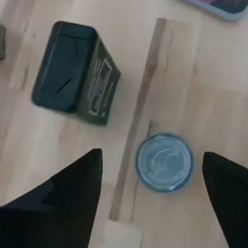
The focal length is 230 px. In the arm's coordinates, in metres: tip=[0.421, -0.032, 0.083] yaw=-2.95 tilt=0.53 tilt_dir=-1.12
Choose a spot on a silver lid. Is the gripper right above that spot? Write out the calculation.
Silver lid: at (164, 162)
Going straight down, the gripper lands at: (161, 158)
Error right in the image ~ 0.001 m
Error up in the image ~ -0.003 m
Image right, in the arm's axes = (cos(yaw), sin(yaw)) = (cos(-2.95), sin(-2.95)) = (-0.982, -0.190)
Image up, in the arm's axes = (-sin(yaw), cos(yaw)) = (0.190, -0.982)
Move = error right * image right + error up * image up = 0.001 * (-0.982, -0.190) + (-0.003) * (0.190, -0.982) = (-0.002, 0.003) m
Goal = tip + move = (0.421, -0.032) + (-0.002, 0.003) = (0.419, -0.029) m
Length of the move = sqrt((-0.002)**2 + 0.003**2) = 0.004 m
Lined up (within 0.02 m)? 0.004 < 0.02, so yes
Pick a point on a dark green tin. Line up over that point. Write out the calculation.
Dark green tin: at (76, 72)
Going straight down, the gripper lands at: (161, 158)
Error right in the image ~ -0.046 m
Error up in the image ~ 0.051 m
Image right, in the arm's axes = (cos(yaw), sin(yaw)) = (cos(-2.95), sin(-2.95)) = (-0.982, -0.190)
Image up, in the arm's axes = (-sin(yaw), cos(yaw)) = (0.190, -0.982)
Move = error right * image right + error up * image up = -0.046 * (-0.982, -0.190) + 0.051 * (0.190, -0.982) = (0.055, -0.041) m
Goal = tip + move = (0.421, -0.032) + (0.055, -0.041) = (0.476, -0.073) m
Length of the move = sqrt(0.055**2 + (-0.041)**2) = 0.069 m
Lined up to begin with (within 0.02 m)? 0.069 >= 0.02, so no
